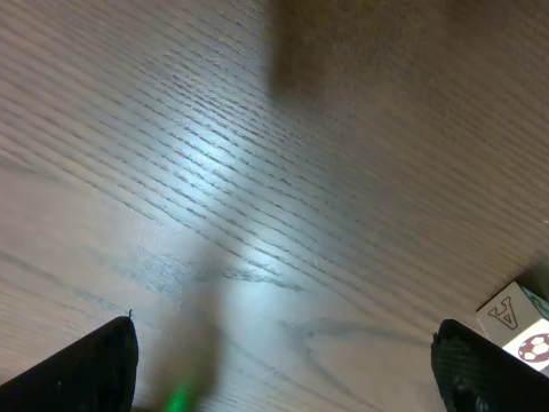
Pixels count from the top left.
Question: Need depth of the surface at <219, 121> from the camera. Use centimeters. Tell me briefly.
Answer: Around 17.4 centimetres.

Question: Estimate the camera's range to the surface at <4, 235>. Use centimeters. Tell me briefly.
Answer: 21.3 centimetres from the camera.

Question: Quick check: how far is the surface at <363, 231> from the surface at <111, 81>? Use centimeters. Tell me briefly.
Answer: My estimate is 14.2 centimetres.

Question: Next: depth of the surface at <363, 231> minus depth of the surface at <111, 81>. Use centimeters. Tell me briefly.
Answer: Roughly 2.7 centimetres.

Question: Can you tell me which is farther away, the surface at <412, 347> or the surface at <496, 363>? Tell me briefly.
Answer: It would be the surface at <412, 347>.

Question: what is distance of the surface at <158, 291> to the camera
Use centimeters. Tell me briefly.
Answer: I'd estimate 22.5 centimetres.

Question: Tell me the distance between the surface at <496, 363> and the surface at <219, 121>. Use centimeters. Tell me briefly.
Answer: About 14.3 centimetres apart.

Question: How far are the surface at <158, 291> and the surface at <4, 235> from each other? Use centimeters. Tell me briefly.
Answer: About 9.1 centimetres.

